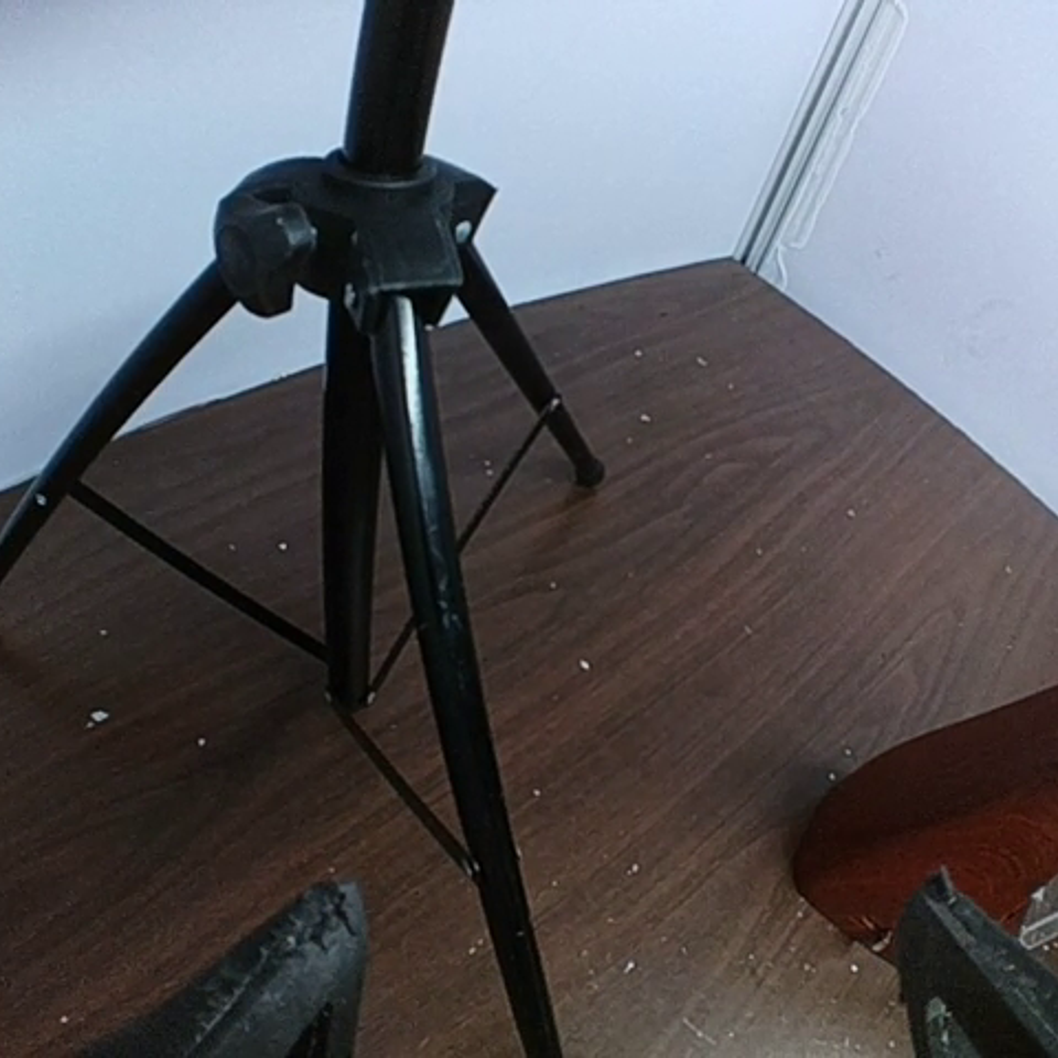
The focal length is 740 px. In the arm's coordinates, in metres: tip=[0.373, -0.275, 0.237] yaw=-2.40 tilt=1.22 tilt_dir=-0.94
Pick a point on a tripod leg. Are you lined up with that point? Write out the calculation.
Tripod leg: at (203, 303)
Going straight down, the gripper lands at: (477, 1050)
Error right in the image ≈ -0.117 m
Error up in the image ≈ 0.131 m
Image right, in the arm's axes = (cos(yaw), sin(yaw)) = (cos(-2.40), sin(-2.40)) = (-0.737, -0.675)
Image up, in the arm's axes = (-sin(yaw), cos(yaw)) = (0.675, -0.737)
Move = error right · image right + error up · image up = -0.117 · (-0.737, -0.675) + 0.131 · (0.675, -0.737) = (0.175, -0.018) m
New position = tip + move = (0.373, -0.275) + (0.175, -0.018) = (0.548, -0.293) m
Length of the move = √(0.175² + (-0.018)²) = 0.176 m
Lined up (within 0.02 m)? 0.176 ≥ 0.02, so no
